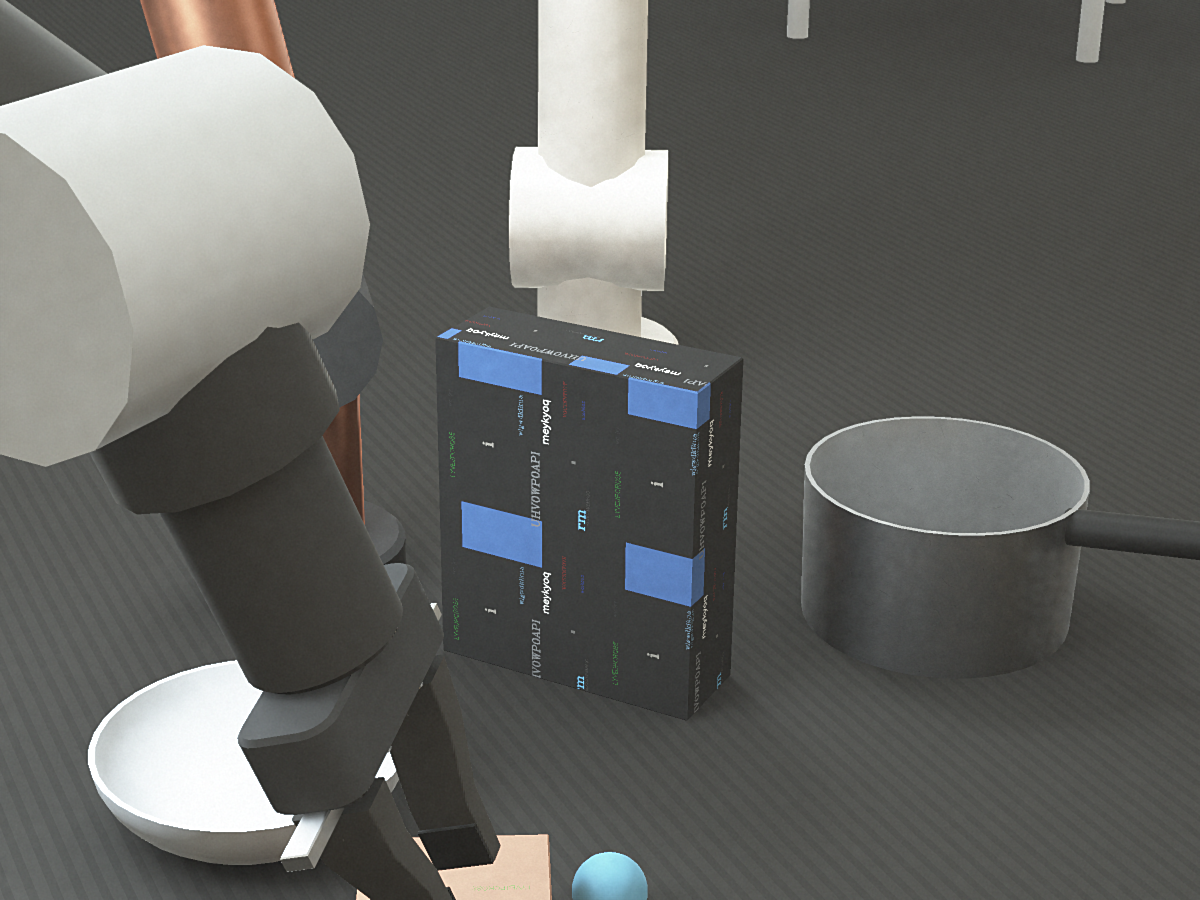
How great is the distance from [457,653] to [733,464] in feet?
0.695

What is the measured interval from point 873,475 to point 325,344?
1.210 ft

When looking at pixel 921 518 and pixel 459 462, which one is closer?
pixel 459 462

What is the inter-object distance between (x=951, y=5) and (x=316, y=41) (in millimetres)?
910

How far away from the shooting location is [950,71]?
8.326ft

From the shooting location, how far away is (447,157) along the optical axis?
2.169 meters

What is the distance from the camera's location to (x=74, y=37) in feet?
8.737

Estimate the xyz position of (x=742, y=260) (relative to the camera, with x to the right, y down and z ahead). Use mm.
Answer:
(131, -175, 1870)

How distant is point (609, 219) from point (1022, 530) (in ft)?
1.526

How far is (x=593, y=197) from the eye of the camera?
4.908ft

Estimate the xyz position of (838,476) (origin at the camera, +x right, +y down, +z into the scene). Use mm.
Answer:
(152, 17, 1290)

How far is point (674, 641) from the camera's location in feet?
3.698

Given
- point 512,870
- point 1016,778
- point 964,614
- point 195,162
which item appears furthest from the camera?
point 964,614

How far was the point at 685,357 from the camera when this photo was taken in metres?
1.106

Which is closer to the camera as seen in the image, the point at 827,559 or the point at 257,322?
the point at 257,322

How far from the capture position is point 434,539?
1.347 m

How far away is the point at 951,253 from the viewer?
1.894 metres
